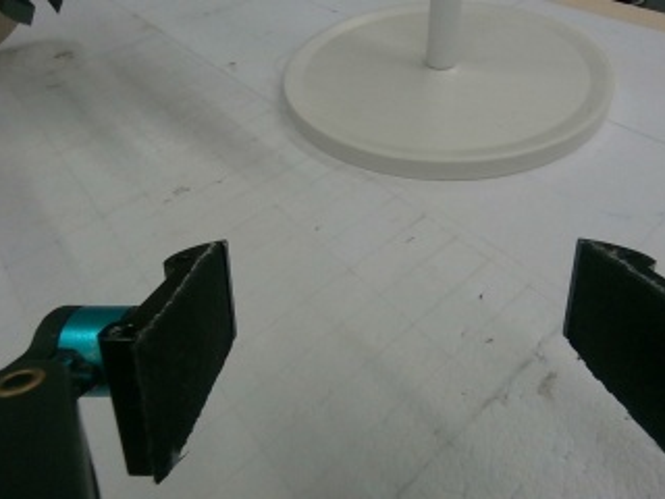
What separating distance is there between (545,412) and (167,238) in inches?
7.11

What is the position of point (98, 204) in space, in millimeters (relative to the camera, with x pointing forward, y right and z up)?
(249, -126, 24)

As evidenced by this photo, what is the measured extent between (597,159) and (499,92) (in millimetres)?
68

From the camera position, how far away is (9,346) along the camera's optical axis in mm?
191

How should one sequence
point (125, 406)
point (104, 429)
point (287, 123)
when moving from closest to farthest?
point (125, 406)
point (104, 429)
point (287, 123)

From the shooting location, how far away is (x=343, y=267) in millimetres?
200

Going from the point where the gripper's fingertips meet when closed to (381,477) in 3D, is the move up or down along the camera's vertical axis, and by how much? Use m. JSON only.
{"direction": "down", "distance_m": 0.065}

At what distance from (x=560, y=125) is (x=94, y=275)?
24.5 centimetres

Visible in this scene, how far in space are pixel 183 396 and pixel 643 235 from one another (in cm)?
20.2

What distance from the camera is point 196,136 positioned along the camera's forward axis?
0.284 metres

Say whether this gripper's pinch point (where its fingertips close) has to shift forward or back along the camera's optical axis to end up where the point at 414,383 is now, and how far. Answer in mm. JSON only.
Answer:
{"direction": "forward", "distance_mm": 48}

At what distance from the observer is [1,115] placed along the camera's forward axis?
0.329 metres

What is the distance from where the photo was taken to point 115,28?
16.51 inches

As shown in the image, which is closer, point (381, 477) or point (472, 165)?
point (381, 477)

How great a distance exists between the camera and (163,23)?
1.366 feet

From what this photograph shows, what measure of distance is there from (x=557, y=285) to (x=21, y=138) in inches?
13.10

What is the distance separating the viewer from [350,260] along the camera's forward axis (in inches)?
7.95

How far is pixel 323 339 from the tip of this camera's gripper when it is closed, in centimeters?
7.3

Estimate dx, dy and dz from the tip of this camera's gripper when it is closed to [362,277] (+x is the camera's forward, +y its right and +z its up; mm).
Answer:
(83, -1, -6)

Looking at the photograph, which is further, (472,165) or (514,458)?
(472,165)

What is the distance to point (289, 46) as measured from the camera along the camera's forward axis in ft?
1.173

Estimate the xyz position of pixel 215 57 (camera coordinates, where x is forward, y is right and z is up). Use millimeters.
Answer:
(357, -92, 151)

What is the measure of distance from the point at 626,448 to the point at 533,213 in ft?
0.352

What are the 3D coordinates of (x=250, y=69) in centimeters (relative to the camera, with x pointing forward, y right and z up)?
(33.7, -6.0, 13.3)

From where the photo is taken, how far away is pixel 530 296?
0.179 m

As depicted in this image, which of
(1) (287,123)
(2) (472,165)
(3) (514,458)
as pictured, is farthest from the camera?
(1) (287,123)

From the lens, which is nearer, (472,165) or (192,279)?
(192,279)
